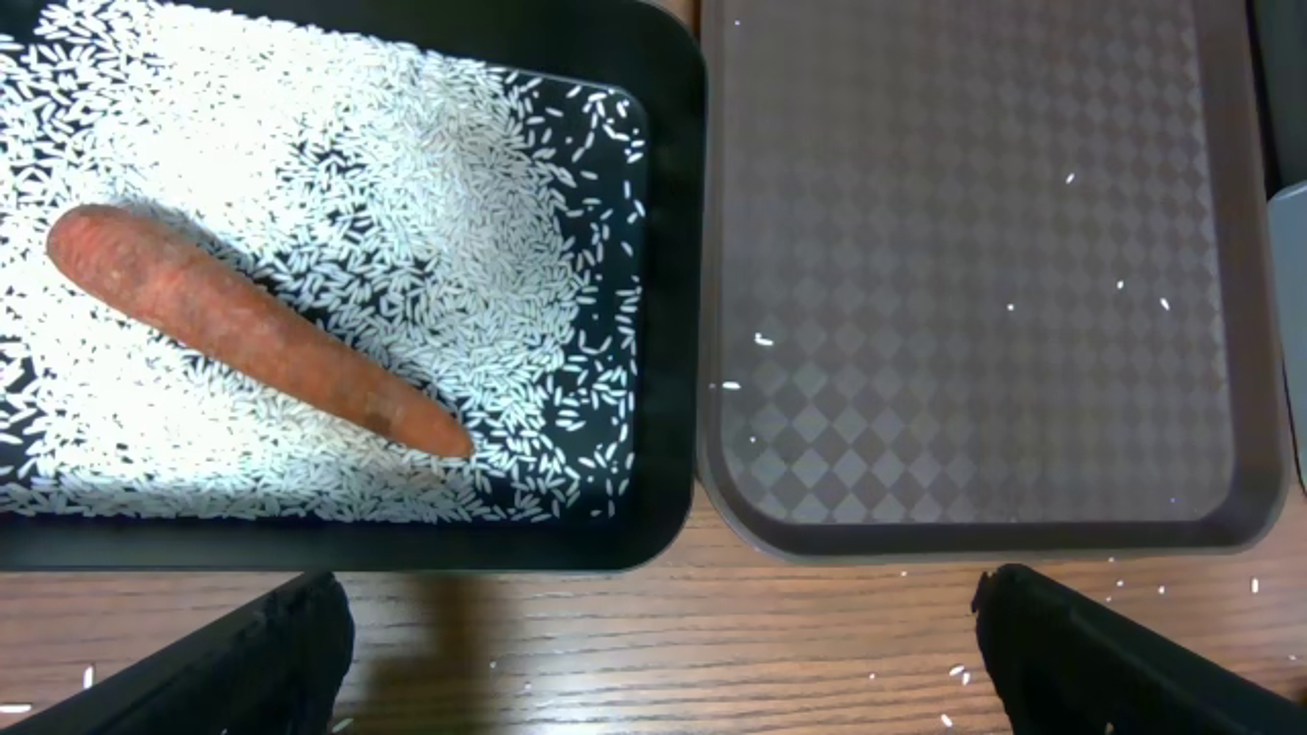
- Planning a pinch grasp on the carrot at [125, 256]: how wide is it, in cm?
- 2.3 centimetres
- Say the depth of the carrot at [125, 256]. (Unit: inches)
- 7.1 inches
